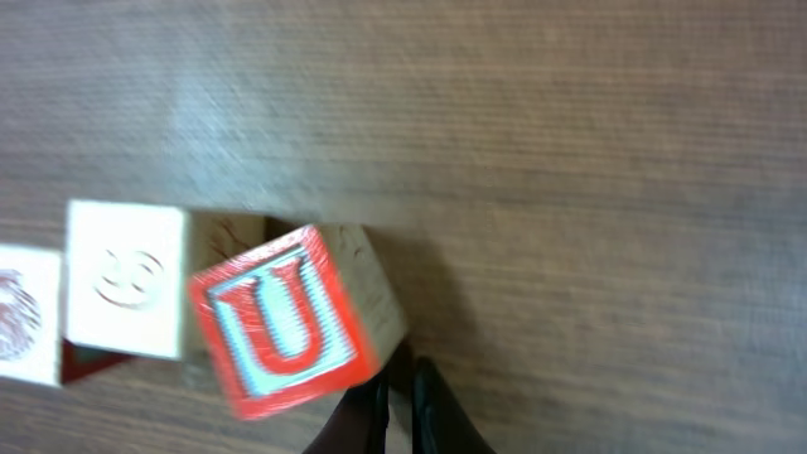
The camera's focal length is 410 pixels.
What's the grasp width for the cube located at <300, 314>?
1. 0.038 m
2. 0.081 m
1
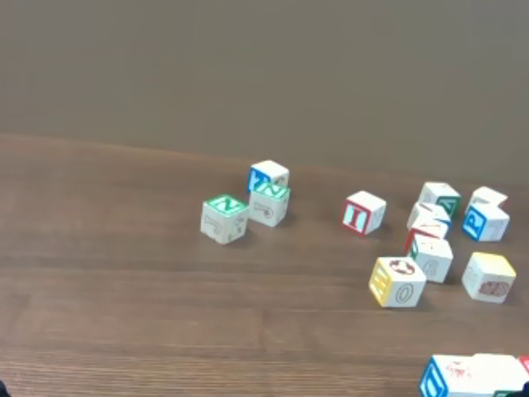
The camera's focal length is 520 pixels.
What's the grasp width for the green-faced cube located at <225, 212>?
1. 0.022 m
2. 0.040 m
2
